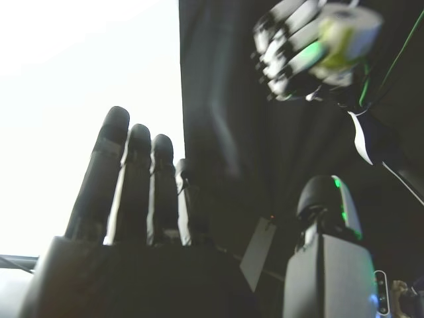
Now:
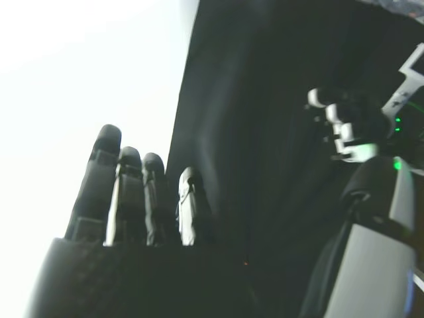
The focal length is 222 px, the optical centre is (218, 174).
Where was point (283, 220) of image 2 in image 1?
[302, 169]
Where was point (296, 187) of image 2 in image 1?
[312, 134]
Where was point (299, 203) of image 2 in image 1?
[317, 151]
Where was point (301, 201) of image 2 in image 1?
[319, 148]
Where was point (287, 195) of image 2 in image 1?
[303, 143]
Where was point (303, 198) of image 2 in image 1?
[320, 145]
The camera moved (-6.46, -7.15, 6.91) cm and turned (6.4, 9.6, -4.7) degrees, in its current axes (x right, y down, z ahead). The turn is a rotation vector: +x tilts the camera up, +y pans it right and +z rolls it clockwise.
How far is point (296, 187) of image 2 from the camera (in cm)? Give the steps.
Same point in image 1: (312, 134)
Lens distortion: small
Without the rotation = (312, 134) rotated by (-6.4, -9.6, 4.7) degrees = (272, 167)
Disparity in x = 272 - 296 = -24 px
Pixels from centre = 272 - 218 = 54 px
Depth = (focal length * move right - pixels from centre * move ahead) / disparity = (222 * (-6.46) - 54 * 6.91) / (-24) = (-1434.12 - 373.14) / (-24) = -1807.26 / (-24) = 75.3 cm
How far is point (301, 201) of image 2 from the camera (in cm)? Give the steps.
Same point in image 1: (319, 148)
Lens distortion: small
Without the rotation = (319, 148) rotated by (-6.4, -9.6, 4.7) degrees = (277, 180)
Disparity in x = 277 - 301 = -24 px
Pixels from centre = 277 - 218 = 59 px
Depth = (focal length * move right - pixels from centre * move ahead) / disparity = (222 * (-6.46) - 59 * 6.91) / (-24) = (-1434.12 - 407.69) / (-24) = -1841.81 / (-24) = 76.7 cm
